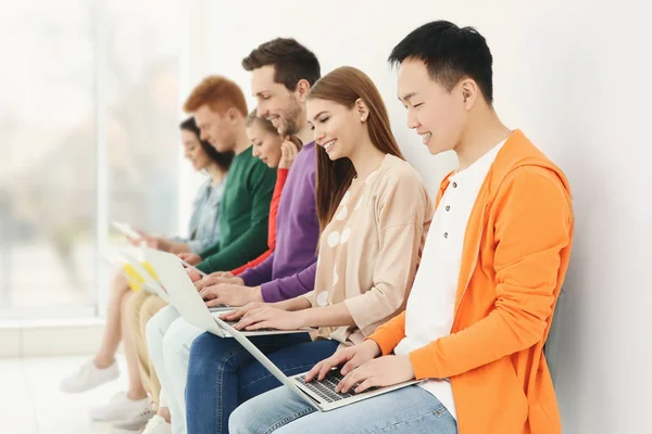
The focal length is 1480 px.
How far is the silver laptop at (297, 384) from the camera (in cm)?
257.0
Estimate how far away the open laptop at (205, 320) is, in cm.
302.4
